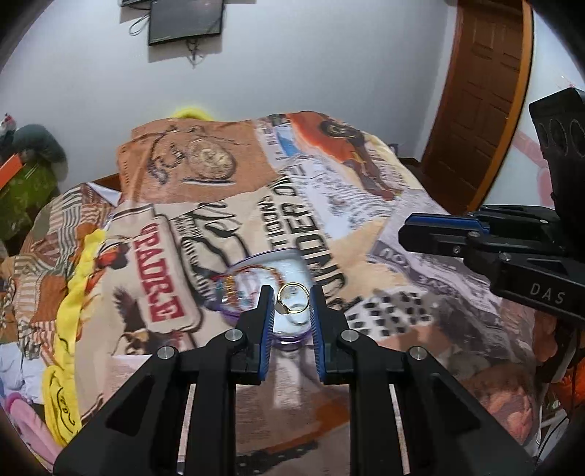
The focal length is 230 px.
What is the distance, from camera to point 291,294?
0.693ft

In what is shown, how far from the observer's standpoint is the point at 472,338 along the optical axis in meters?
0.158

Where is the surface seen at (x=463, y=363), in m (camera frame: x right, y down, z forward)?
(0.155, 0.116, 0.134)

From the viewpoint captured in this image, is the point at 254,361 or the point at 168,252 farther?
the point at 168,252

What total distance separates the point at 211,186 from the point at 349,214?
296mm

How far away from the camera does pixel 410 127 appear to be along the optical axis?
5.691 feet

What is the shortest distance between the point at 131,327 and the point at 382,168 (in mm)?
651

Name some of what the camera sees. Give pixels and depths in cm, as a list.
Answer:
- printed bedspread (365, 226): 28.9 cm

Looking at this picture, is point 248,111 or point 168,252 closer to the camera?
point 168,252

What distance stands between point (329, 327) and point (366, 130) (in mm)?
1856

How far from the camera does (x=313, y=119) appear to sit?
0.692m

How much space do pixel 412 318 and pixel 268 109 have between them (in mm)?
1404

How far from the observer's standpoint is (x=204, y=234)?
0.275m

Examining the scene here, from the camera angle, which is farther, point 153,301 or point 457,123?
point 457,123

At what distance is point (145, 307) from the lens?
0.621 feet

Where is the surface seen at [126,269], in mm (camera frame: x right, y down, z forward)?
(-193, 39, 207)

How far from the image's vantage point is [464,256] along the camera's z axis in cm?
9.3

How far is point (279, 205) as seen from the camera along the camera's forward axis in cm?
32.1
